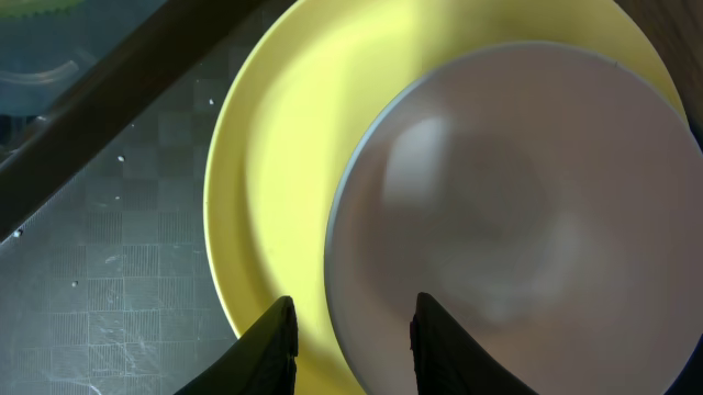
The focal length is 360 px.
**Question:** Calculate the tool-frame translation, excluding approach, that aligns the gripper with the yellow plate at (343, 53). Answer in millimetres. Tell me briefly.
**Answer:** The gripper should go 2 millimetres left and 64 millimetres up.

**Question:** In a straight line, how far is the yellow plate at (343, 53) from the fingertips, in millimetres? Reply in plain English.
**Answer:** Straight-line range from the fingertips to the yellow plate at (343, 53): 96 millimetres.

